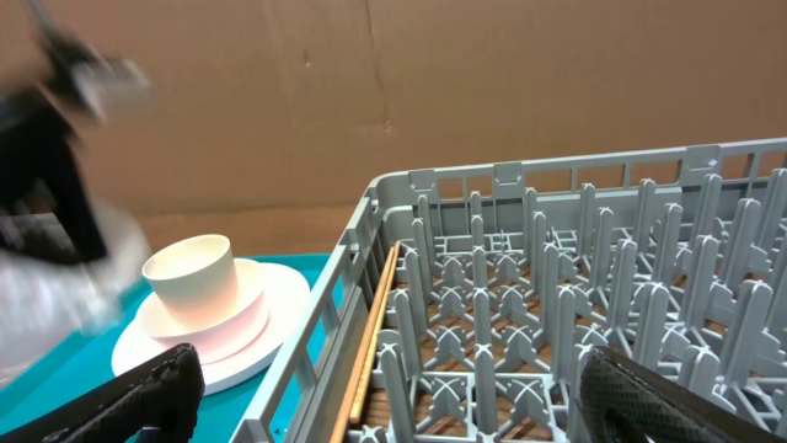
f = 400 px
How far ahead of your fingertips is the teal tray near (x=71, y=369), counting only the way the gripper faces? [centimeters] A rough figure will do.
22

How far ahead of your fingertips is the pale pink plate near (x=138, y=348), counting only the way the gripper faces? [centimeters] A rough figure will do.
21

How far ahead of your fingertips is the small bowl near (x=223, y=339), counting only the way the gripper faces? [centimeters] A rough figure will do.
19

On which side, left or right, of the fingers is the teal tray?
left

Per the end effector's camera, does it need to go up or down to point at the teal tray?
down

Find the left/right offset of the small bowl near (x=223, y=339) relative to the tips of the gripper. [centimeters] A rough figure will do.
left by 14

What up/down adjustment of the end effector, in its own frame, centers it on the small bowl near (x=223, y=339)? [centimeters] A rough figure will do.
down by 16

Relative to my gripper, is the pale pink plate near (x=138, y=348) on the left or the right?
left

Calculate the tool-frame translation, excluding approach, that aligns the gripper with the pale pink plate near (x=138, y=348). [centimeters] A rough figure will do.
left by 23 and down by 19

